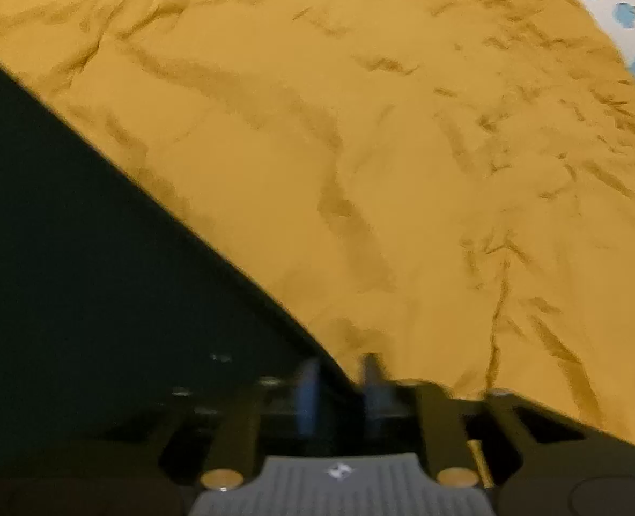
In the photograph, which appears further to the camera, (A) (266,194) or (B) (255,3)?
(B) (255,3)

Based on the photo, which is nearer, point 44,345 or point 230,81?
point 44,345

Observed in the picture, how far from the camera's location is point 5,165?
161 mm

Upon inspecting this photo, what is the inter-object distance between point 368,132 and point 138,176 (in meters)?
0.151

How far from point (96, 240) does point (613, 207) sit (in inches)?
21.39

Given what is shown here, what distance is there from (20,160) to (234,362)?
0.515 ft

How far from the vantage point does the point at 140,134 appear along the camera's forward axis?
0.673 feet

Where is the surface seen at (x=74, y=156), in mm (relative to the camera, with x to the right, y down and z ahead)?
(-128, -53, 178)

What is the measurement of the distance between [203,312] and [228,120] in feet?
0.418

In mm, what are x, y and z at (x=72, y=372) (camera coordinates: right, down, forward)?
(-92, 42, 125)

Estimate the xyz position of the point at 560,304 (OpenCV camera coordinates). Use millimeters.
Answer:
(170, 32, 244)

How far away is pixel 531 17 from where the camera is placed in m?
0.747

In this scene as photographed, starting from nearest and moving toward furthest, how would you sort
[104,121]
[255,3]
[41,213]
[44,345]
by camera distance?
[44,345] → [41,213] → [104,121] → [255,3]

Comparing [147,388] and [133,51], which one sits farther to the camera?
[133,51]

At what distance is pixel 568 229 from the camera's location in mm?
323

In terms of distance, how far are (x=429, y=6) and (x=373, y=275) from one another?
0.567 metres

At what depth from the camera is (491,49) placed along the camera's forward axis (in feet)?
1.727

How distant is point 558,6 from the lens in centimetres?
78.5

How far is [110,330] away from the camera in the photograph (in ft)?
0.464

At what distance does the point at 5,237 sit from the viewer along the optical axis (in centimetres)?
14.2

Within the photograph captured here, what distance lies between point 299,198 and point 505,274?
140 mm

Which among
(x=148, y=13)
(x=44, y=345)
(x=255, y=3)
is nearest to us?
(x=44, y=345)

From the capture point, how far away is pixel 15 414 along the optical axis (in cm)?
10.7
